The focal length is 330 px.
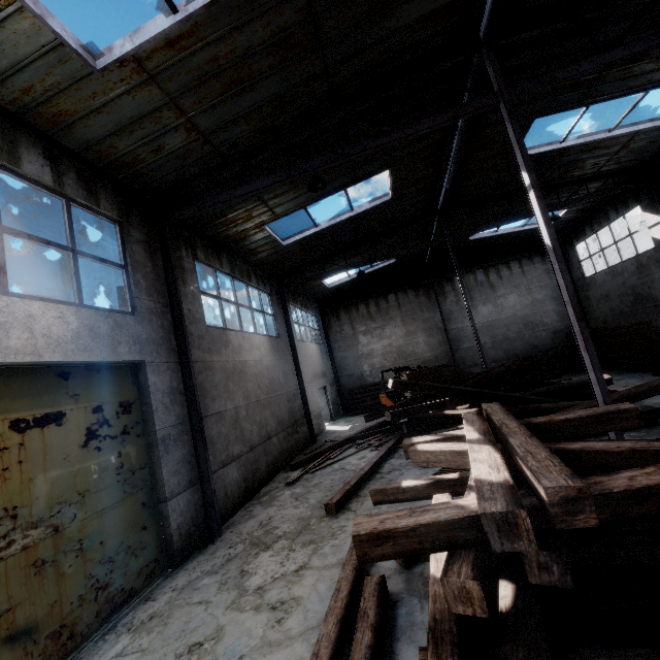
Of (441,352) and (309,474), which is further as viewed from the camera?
(441,352)

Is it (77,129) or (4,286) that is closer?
(4,286)

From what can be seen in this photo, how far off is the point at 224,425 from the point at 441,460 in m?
6.26

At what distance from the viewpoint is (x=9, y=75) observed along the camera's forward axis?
4.72 m

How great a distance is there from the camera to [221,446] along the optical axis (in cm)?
827

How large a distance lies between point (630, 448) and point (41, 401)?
6.91 metres

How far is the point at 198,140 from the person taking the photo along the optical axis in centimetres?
686

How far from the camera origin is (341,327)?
23.3 meters

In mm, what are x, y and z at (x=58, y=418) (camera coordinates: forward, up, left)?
(4906, -1311, 4040)

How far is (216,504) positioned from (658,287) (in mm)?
18817

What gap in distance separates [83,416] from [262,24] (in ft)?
22.3

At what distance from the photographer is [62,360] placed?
4.96 metres

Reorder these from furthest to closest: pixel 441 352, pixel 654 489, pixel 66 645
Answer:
pixel 441 352 > pixel 66 645 > pixel 654 489

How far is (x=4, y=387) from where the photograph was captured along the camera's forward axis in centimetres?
436

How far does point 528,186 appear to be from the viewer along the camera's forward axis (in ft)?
20.7

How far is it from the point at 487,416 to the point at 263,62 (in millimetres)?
6735

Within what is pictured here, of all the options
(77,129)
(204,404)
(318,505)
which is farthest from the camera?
(204,404)

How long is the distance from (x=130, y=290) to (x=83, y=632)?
17.9 feet

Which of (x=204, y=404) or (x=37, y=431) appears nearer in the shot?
(x=37, y=431)

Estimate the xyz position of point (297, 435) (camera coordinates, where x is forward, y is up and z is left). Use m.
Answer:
(13.46, -4.31, 1.33)

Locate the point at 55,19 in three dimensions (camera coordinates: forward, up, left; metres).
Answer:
(4.42, 4.16, 3.68)

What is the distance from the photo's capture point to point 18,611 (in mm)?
3922

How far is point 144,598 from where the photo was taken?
5.30m
